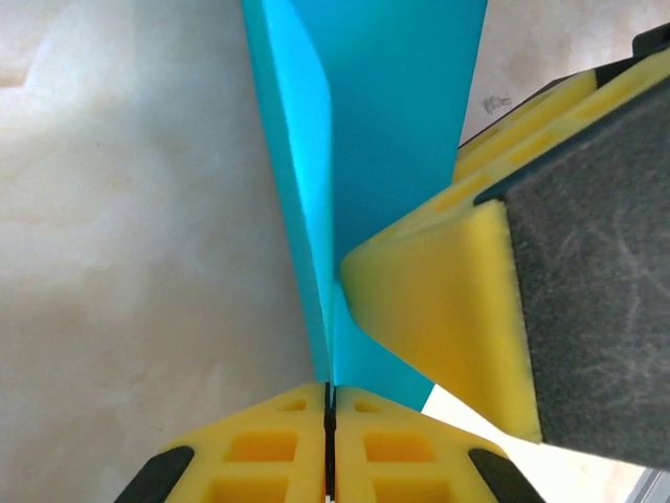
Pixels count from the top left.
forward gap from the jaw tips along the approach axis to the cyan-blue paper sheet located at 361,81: 1.3 in
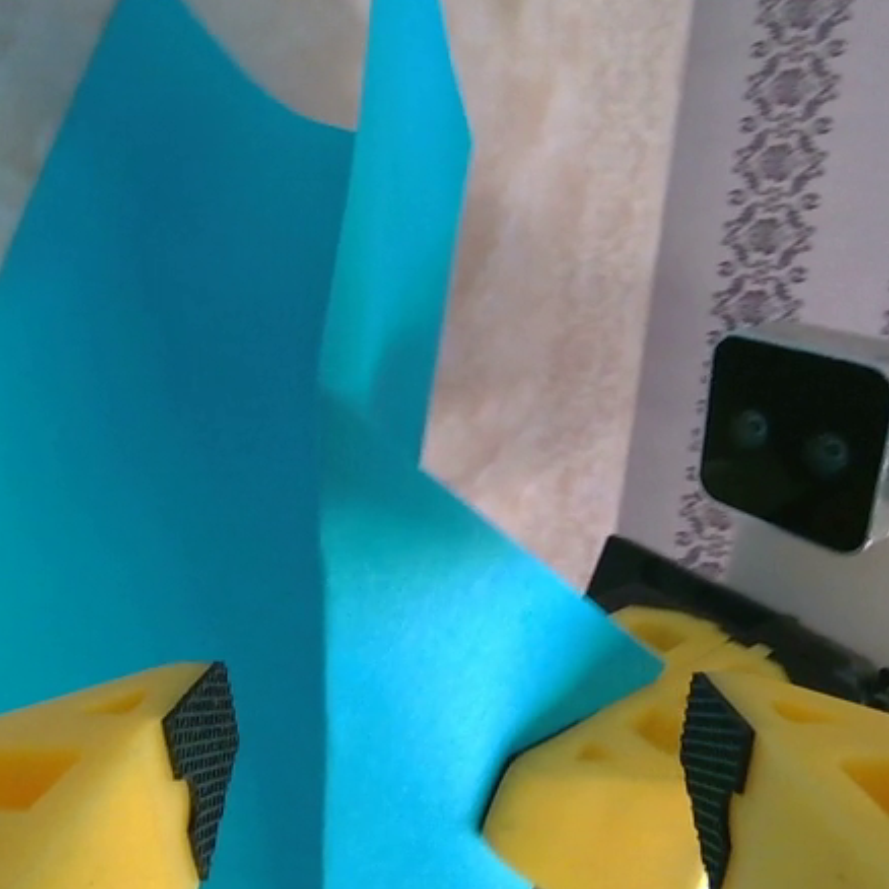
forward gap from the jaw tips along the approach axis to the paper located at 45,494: 2.5 in
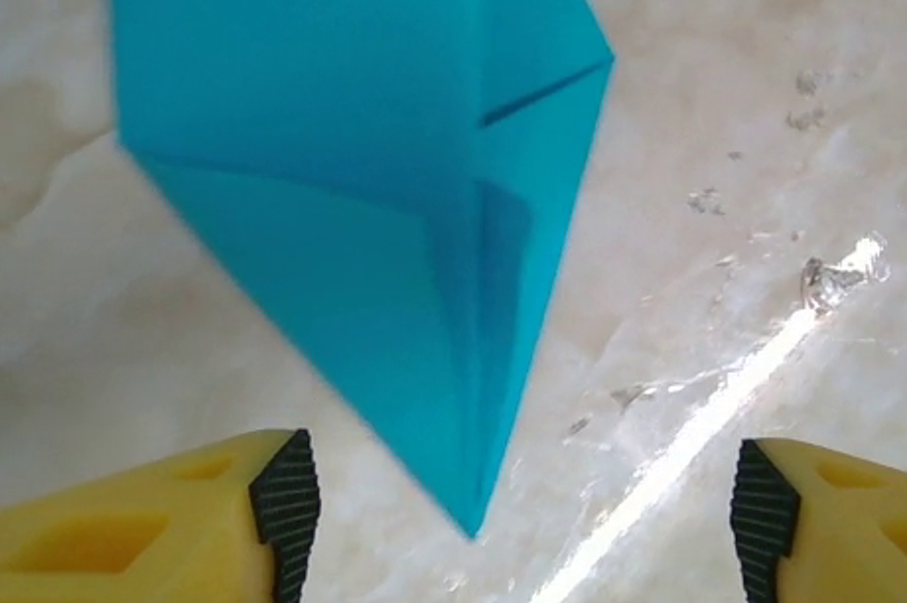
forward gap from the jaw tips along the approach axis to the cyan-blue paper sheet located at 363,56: 3.9 in
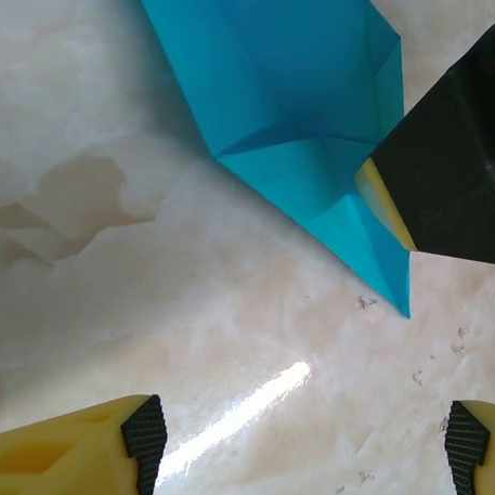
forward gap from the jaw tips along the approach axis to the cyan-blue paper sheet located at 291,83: 4.7 in
